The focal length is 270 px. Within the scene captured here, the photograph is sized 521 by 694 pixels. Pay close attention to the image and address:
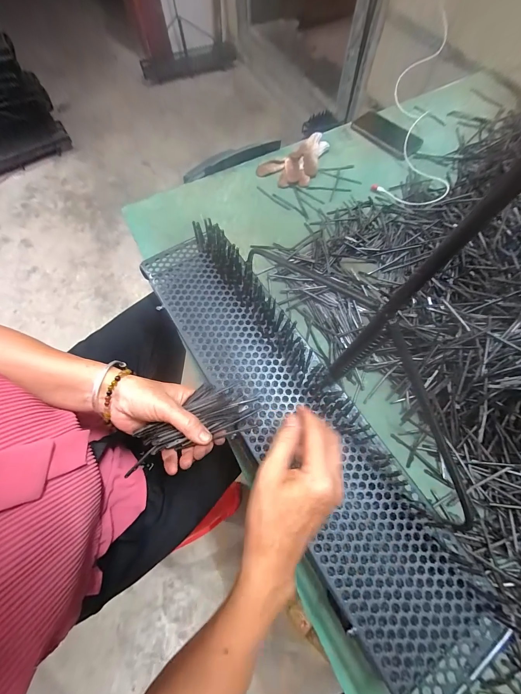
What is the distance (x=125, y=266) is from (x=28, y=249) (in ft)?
1.830

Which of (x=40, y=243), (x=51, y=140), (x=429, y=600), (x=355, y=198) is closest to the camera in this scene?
(x=429, y=600)

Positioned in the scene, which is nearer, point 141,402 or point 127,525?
point 141,402

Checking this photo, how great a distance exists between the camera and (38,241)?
1413 mm

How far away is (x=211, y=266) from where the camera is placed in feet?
1.370

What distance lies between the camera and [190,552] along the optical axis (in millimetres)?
842

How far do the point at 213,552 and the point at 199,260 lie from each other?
876 mm

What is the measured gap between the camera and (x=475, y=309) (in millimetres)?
402

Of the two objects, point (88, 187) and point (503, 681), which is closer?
point (503, 681)

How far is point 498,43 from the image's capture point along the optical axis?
82.2cm

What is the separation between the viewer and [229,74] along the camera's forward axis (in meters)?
1.708

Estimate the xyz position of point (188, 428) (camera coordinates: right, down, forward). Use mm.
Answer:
(-74, 84, 273)

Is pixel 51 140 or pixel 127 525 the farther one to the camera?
pixel 51 140

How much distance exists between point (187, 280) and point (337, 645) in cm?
51.0

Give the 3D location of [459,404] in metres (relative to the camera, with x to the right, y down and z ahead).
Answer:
(0.287, 0.083, 0.384)

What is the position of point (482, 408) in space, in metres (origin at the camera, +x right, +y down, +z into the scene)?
(0.299, 0.083, 0.360)

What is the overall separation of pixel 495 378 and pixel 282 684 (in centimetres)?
103.9

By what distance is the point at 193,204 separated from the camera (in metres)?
0.574

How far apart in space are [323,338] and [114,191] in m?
1.582

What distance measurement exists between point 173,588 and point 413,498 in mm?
877

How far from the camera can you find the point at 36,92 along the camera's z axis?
5.246 ft

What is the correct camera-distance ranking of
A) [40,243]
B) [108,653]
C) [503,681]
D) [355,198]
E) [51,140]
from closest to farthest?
[503,681] < [355,198] < [108,653] < [40,243] < [51,140]

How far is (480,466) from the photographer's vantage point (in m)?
0.374
